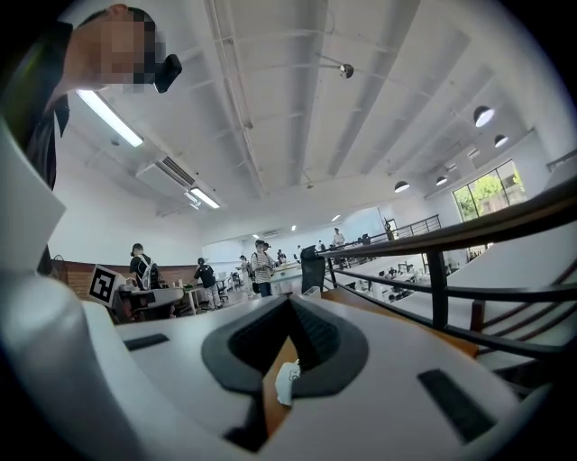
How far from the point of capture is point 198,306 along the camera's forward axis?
10.202 ft

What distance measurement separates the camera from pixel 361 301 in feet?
2.102

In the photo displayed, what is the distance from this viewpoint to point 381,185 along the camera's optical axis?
4571 mm

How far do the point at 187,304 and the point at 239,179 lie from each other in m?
3.446

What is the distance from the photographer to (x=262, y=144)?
8.964 ft

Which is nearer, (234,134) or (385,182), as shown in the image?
(234,134)

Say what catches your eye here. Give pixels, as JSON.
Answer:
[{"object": "pouch", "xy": [287, 381]}]

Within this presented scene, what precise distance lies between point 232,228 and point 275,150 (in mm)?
2908

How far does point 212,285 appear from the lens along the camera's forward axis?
11.778ft

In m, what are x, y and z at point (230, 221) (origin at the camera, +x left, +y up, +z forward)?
(2.025, 0.187, 4.522)

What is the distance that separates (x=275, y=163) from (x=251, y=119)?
157.1 cm

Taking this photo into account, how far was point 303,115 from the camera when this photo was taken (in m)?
2.274

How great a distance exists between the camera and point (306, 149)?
3.103 m

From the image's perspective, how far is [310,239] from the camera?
203.81 inches

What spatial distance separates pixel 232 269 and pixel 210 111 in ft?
16.874

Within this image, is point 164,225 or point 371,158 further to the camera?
point 371,158

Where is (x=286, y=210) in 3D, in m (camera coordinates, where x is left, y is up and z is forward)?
(0.070, 0.558, 4.627)

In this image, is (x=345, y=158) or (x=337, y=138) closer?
(x=337, y=138)
